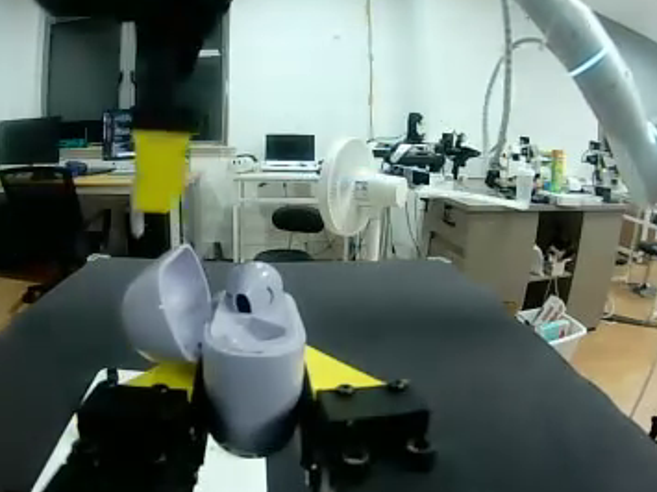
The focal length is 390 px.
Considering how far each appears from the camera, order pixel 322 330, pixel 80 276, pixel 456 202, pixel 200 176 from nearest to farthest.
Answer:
1. pixel 322 330
2. pixel 80 276
3. pixel 456 202
4. pixel 200 176

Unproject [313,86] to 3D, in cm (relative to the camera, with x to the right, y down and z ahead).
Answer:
(-8.1, -117.0, 270.0)

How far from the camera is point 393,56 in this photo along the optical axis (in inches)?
106.18

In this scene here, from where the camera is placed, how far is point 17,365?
297mm

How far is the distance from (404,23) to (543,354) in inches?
114.16

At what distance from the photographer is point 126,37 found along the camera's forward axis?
2.485 meters

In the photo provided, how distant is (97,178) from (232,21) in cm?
155.1

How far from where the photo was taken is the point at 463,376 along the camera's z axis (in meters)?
0.378

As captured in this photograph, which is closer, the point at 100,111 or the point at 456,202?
the point at 456,202

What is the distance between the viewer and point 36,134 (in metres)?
2.085

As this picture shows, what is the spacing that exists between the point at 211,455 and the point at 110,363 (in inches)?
6.81

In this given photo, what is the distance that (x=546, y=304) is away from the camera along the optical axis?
5.162 feet

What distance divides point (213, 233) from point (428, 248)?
1.549m

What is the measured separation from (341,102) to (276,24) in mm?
769

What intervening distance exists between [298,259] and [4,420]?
1.751m

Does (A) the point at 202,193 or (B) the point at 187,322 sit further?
(A) the point at 202,193

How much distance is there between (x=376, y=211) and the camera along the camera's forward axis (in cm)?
127.7

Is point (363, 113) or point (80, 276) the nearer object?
point (80, 276)

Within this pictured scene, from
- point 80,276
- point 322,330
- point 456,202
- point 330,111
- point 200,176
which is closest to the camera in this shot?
point 322,330

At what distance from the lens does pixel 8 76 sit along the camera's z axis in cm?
208.2

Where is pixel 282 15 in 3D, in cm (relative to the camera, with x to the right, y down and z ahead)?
(-28.6, -171.3, 253.8)

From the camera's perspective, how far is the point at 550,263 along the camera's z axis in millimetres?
1649

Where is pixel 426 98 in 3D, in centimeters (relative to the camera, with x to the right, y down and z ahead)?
(78.9, -109.2, 278.4)
